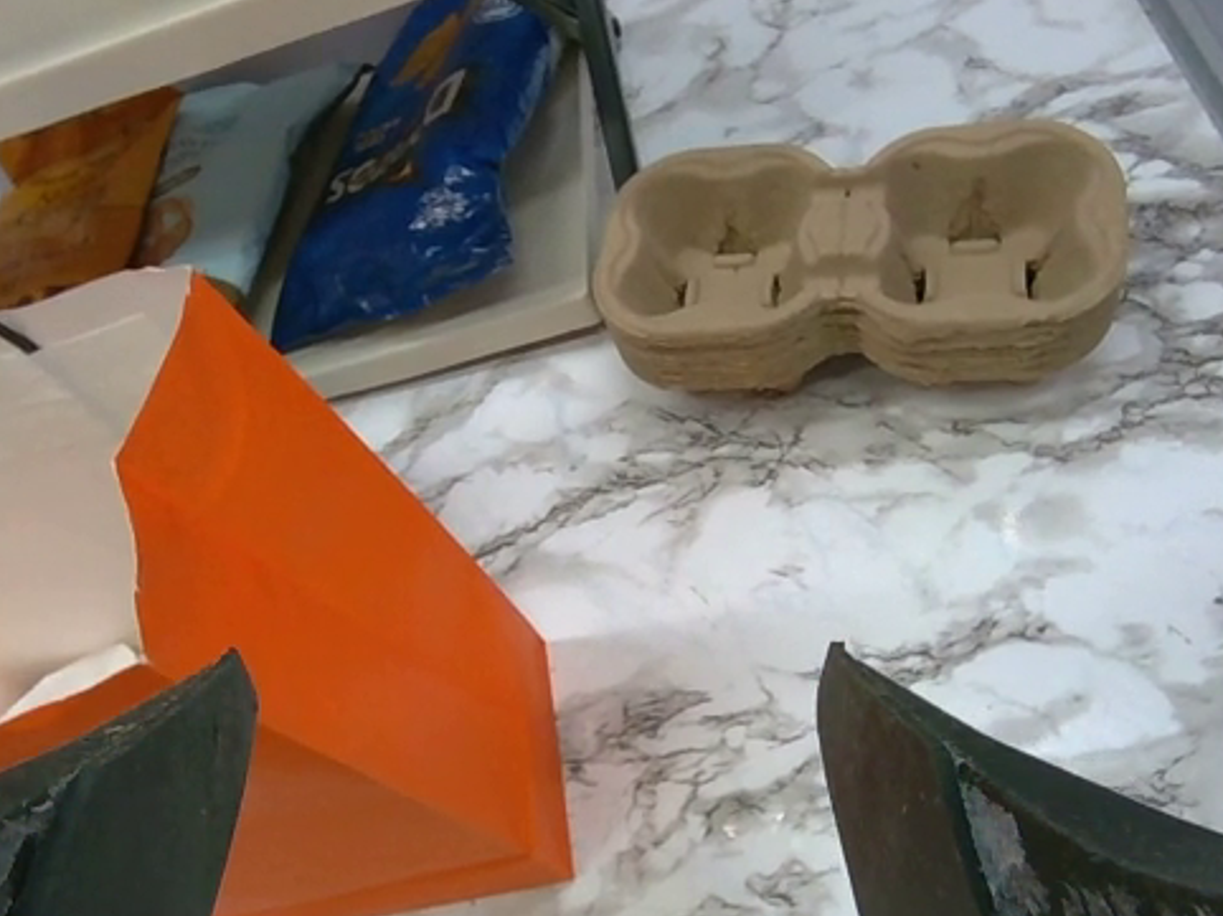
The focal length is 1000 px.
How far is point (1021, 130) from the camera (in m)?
0.416
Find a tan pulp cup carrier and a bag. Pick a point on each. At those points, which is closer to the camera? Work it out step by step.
Tan pulp cup carrier: pixel (962, 260), depth: about 44.5 cm
Bag: pixel (3, 516), depth: about 33.6 cm
Depths: 33.6 < 44.5
Closer to the camera: bag
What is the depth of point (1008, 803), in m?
0.089
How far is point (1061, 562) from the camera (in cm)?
41.5
